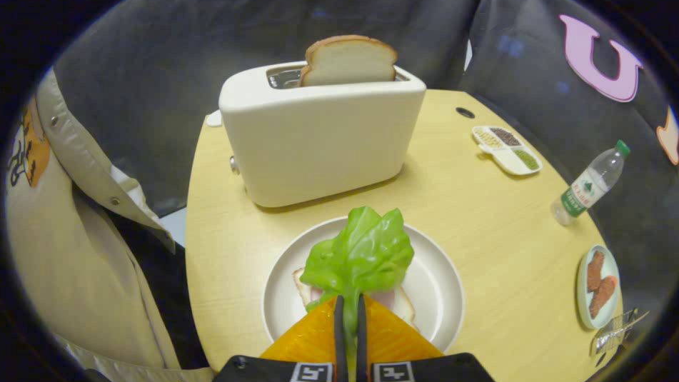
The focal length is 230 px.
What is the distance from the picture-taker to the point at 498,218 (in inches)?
11.60

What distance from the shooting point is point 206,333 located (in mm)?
181

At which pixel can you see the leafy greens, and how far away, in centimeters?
[361,253], 14.5 centimeters

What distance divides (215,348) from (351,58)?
0.36 meters

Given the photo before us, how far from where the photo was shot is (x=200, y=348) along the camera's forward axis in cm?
17.0

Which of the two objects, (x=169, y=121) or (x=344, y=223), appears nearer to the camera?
(x=344, y=223)

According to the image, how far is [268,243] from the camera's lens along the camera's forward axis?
26.4 cm

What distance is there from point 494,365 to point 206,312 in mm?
348

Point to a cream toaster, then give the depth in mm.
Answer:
(320, 133), 207 mm

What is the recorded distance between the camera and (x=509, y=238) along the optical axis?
0.889 feet

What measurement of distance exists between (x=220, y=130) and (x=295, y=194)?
27.8cm

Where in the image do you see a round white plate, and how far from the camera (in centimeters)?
[441,280], 21.8 centimeters

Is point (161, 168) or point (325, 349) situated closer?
point (325, 349)

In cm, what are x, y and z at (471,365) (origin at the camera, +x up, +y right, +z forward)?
(-6.8, 4.5, 4.8)

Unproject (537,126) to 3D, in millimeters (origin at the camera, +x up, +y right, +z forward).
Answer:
(241, 572, 478)

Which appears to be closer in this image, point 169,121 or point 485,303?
point 485,303

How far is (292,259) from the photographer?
0.23 meters

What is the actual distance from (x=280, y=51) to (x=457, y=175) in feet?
2.15

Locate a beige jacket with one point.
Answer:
(91,266)

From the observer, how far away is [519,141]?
431mm

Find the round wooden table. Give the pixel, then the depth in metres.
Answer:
(505, 230), 0.280 metres

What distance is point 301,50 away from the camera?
23.93 inches

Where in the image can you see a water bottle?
(591, 183)
